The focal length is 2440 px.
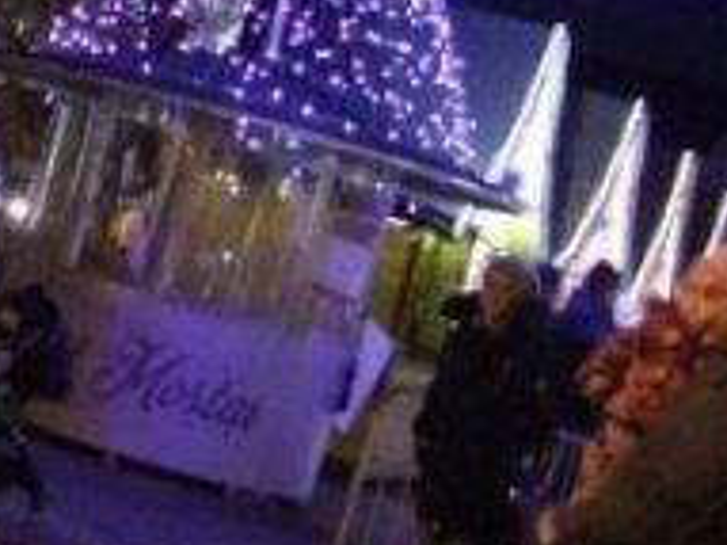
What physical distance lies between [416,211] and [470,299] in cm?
1571

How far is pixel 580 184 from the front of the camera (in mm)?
41159

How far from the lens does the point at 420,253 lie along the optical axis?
1242 inches

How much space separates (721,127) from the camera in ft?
153

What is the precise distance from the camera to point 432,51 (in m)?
21.8

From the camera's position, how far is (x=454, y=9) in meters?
36.3

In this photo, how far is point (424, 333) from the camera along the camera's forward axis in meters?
31.7

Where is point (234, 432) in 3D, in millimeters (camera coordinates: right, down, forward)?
(-1076, 1326, 20258)

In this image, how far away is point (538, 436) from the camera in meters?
11.4

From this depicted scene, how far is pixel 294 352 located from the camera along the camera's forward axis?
67.5 ft

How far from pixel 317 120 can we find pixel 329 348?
1.96 m

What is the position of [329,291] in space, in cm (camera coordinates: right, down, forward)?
(-30, 16, 2112)

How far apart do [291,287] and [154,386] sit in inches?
68.1

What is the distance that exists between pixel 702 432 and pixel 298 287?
15.2 m

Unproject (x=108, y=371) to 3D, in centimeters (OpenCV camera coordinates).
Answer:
(-210, 82, 2005)

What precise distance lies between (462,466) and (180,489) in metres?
8.68

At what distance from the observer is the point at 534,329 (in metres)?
11.5
